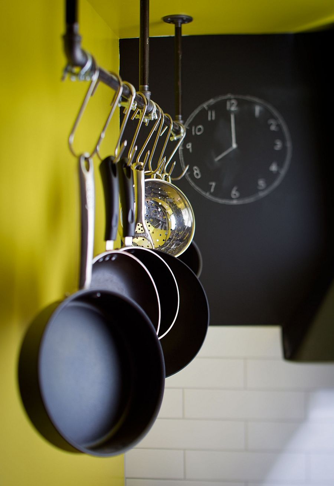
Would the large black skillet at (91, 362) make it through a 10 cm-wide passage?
no

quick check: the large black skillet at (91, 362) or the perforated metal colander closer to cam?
the large black skillet

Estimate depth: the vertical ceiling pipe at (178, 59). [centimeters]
around 214 cm

